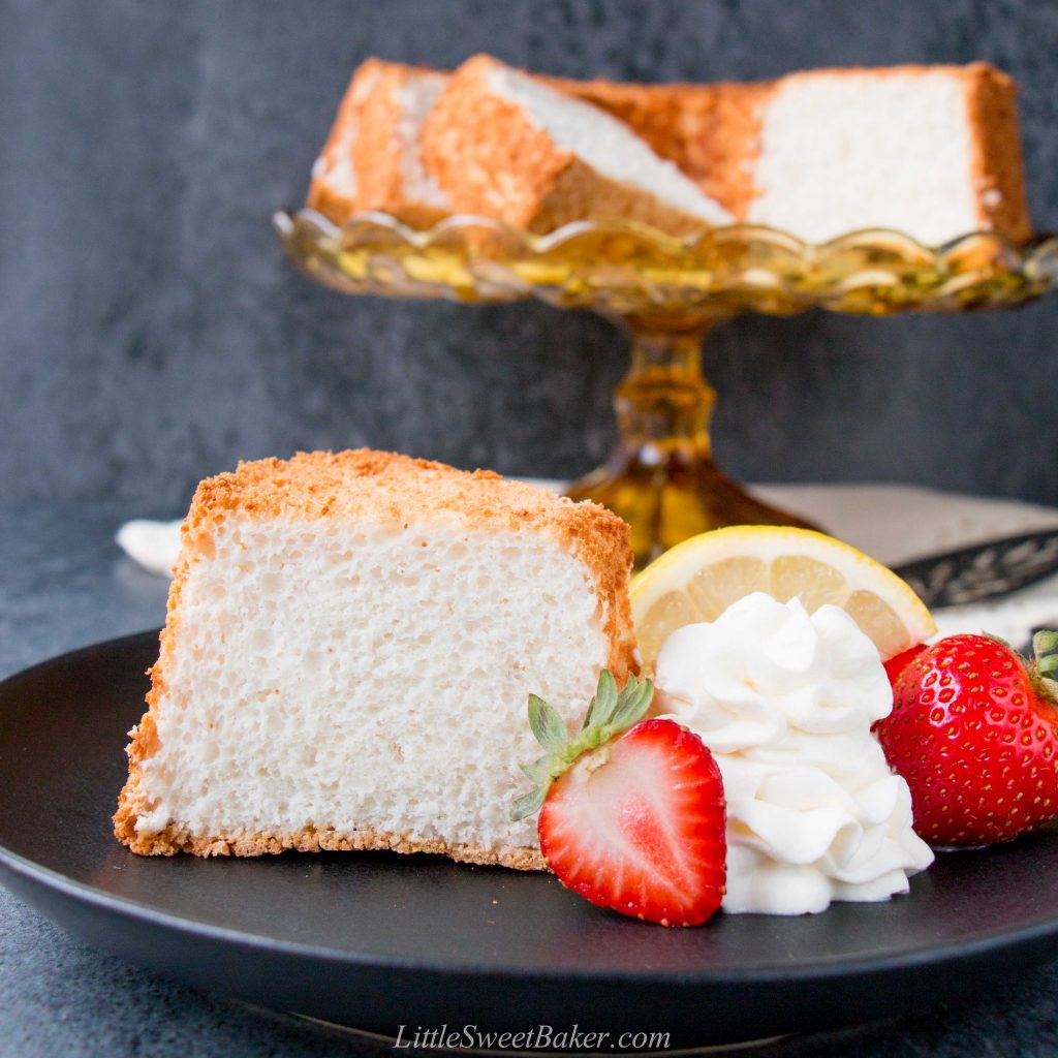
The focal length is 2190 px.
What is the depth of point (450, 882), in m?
0.38
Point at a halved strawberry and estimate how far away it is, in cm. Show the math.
Position in the image: (629, 809)
Opposite edges: (534, 697), (695, 924)
Size in the image = sqrt((695 - 534)**2 + (924 - 697)**2) = 278 px
True size ~ 4.5 cm
Depth = focal length * true size / size in the image = 2190 * 4.5 / 278 = 35.4 cm
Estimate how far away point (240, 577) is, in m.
0.39
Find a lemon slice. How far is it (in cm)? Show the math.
Position in the image: (778, 577)
Opposite edges: (635, 577), (918, 596)
Size in the image = sqrt((918 - 635)**2 + (596 - 577)**2) = 284 px
True size ~ 5.4 cm
Depth = focal length * true size / size in the image = 2190 * 5.4 / 284 = 41.6 cm
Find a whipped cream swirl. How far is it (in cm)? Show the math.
Position in the image: (796, 754)
Opposite edges: (739, 602), (849, 897)
Size in the image = sqrt((849 - 739)**2 + (897 - 602)**2) = 315 px
True size ~ 5.4 cm
Depth = focal length * true size / size in the image = 2190 * 5.4 / 315 = 37.5 cm
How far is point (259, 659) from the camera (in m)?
0.39
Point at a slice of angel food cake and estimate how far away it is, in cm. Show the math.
Position in the image: (368, 657)
Opposite edges: (123, 792), (626, 534)
Size in the image = sqrt((626 - 123)**2 + (792 - 534)**2) = 565 px
True size ~ 10.1 cm
Depth = focal length * true size / size in the image = 2190 * 10.1 / 565 = 39.1 cm
